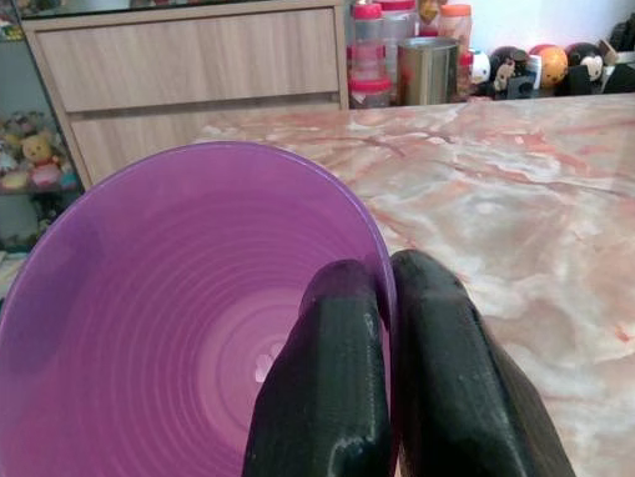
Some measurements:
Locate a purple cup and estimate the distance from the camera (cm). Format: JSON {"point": [175, 344], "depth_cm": 15}
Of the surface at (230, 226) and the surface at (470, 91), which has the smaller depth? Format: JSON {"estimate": "surface at (230, 226)"}
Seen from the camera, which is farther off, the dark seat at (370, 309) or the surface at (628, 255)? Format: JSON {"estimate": null}
